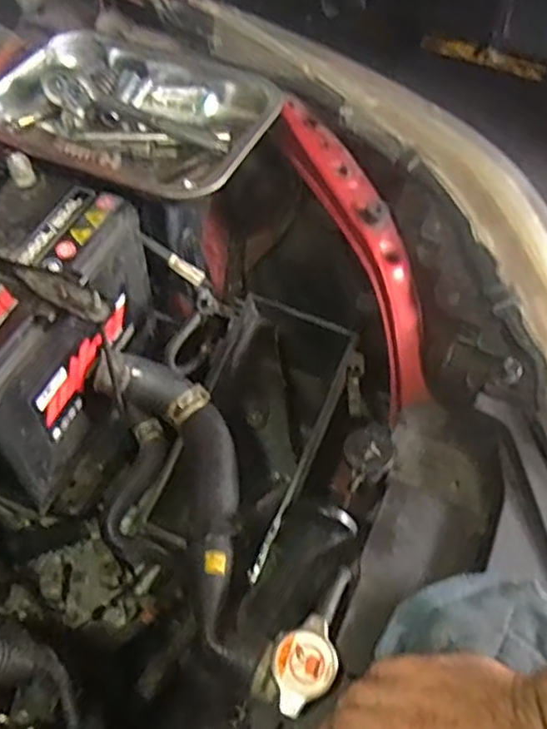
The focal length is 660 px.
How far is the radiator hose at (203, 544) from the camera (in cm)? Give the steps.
Endpoints: (114, 351), (252, 675)
Physical size ~ 29.6 cm
Size in pixels = sqrt((252 - 114)**2 + (675 - 351)**2) = 352 px
Distance = focal length * physical size / size in pixels = 660 * 29.6 / 352 = 55.5 cm
